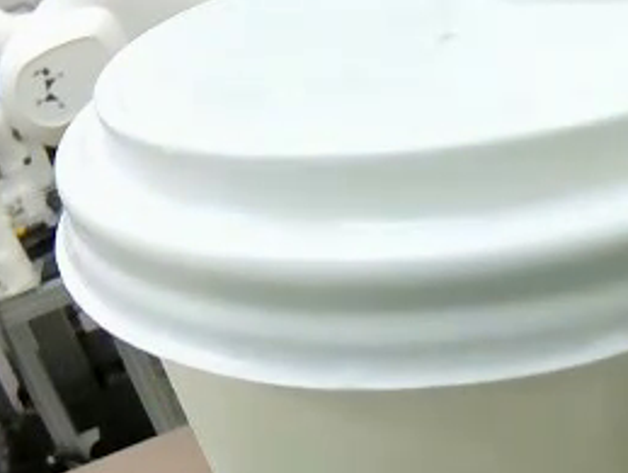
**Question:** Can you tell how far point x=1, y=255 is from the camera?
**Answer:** The camera is 221 cm from point x=1, y=255.

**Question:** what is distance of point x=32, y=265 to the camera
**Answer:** 231 cm.

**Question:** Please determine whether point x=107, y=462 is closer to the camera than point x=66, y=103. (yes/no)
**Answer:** No

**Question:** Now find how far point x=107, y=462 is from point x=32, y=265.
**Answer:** It's about 142 cm.

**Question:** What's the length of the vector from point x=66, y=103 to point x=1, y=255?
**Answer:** My estimate is 177 cm.

